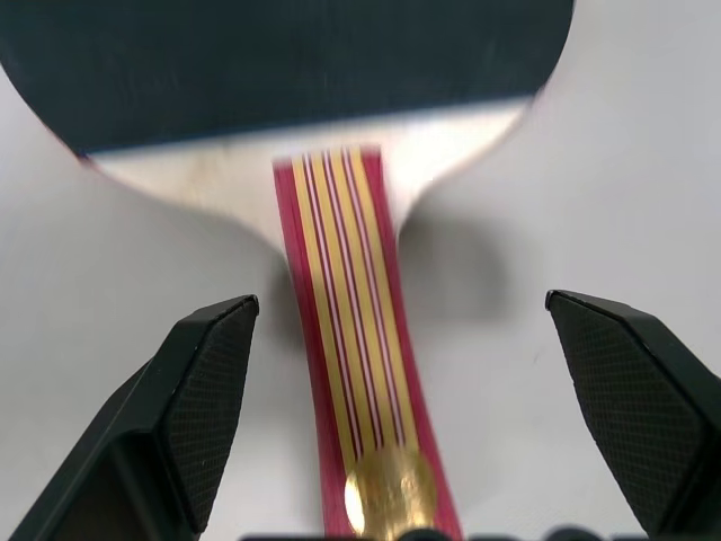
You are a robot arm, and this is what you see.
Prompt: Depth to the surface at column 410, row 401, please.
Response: Close to 0.105 m.

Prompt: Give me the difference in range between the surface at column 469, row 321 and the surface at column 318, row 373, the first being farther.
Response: Depth difference is 0.034 m.

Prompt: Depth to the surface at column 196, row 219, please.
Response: Approximately 0.137 m.

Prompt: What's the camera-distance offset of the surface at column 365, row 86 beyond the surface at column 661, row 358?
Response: 0.063 m more distance.

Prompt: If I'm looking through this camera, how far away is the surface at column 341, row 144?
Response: Roughly 0.124 m.

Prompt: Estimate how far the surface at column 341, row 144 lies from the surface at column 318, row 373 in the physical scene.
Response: They're about 0.062 m apart.

